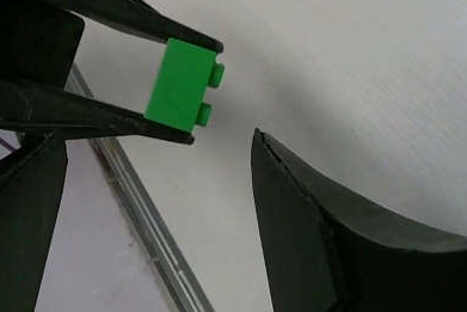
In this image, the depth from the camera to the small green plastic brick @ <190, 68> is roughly 17.8 cm.
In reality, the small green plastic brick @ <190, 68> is 1.9 cm wide.
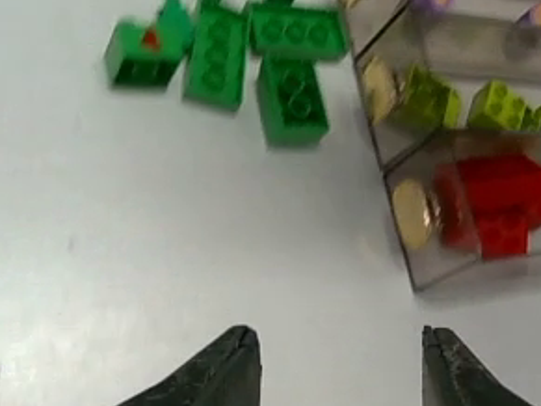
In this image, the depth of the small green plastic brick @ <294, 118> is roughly 41.6 cm.
